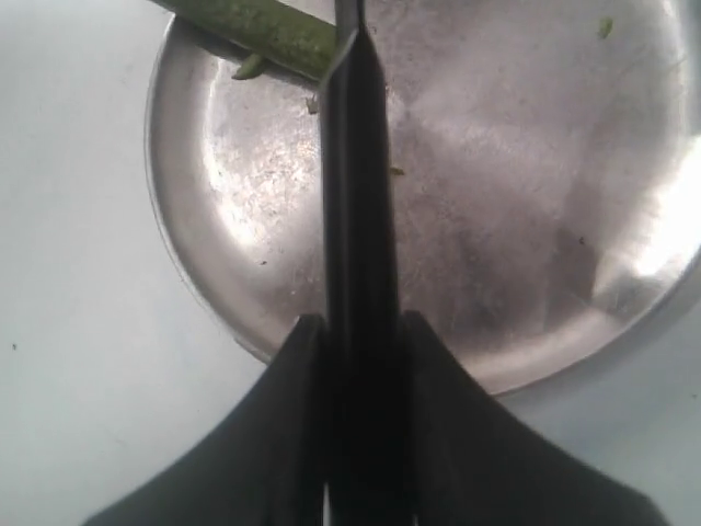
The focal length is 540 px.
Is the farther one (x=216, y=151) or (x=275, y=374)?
(x=216, y=151)

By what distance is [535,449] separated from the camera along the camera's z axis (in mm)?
70

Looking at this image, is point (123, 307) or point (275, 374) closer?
point (275, 374)

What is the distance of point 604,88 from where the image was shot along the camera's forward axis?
9.30 inches

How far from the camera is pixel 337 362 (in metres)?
0.106

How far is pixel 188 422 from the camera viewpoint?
0.267 m

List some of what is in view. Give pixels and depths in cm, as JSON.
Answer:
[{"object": "knife", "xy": [357, 218], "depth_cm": 10.7}, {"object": "vegetable", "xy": [257, 23], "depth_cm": 25.5}]

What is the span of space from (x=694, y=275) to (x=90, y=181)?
0.311 m

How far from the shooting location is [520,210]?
0.760ft

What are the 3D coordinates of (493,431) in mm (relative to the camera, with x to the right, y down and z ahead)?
(20, 26, 74)

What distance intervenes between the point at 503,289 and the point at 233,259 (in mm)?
124

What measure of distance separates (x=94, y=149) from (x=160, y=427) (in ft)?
0.544

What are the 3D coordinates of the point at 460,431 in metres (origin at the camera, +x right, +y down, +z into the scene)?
(0.015, 0.026, 0.074)

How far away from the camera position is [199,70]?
0.287 m

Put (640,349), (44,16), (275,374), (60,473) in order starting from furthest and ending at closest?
(44,16)
(60,473)
(640,349)
(275,374)

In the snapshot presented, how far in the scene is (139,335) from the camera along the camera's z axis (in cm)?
28.6

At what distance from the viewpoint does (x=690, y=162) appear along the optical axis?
21.9 cm

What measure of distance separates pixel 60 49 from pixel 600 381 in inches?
14.24
